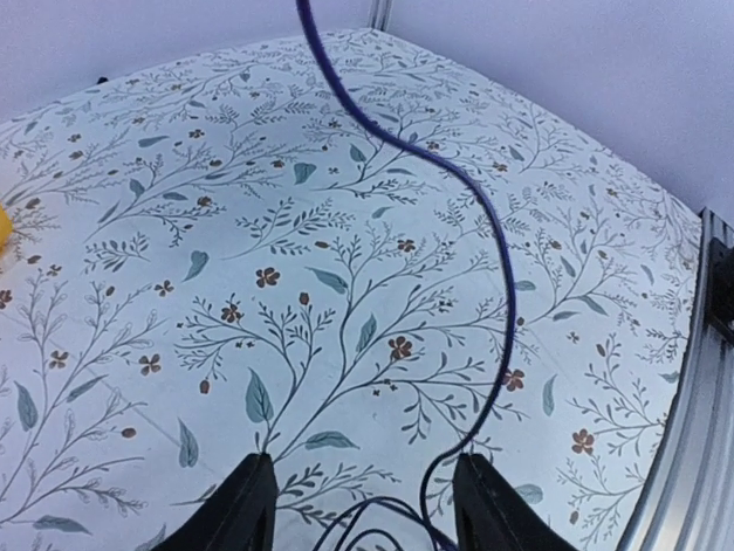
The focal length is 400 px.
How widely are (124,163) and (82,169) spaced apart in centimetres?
4.4

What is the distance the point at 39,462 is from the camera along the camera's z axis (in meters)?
0.145

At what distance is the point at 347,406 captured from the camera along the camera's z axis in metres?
0.205

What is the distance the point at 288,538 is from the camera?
15.5cm

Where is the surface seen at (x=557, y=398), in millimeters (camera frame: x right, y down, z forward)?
(122, 79, 227)

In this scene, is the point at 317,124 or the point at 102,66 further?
the point at 102,66

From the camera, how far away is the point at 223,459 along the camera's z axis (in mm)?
174

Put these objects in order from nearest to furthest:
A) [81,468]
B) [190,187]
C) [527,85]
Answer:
1. [81,468]
2. [190,187]
3. [527,85]

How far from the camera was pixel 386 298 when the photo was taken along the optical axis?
0.847 ft

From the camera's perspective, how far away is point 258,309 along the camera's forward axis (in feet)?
0.774

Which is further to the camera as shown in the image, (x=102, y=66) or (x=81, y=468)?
(x=102, y=66)

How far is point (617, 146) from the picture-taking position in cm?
55.2

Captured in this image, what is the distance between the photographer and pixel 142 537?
5.47 inches

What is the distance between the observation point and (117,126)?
0.346 meters

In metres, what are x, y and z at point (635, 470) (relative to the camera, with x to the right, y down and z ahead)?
(0.173, 0.126, 0.196)

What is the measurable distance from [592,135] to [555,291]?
444mm

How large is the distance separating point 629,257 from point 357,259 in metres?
0.275

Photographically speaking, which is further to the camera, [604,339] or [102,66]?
[102,66]

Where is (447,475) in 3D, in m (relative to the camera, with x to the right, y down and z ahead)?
(0.042, 0.104, 0.187)

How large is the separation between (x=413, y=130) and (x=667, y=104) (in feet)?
1.414

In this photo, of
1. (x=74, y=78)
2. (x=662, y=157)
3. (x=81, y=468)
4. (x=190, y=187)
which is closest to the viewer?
(x=81, y=468)

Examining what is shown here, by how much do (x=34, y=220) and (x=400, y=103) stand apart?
0.415 m

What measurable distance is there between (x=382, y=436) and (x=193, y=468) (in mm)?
98
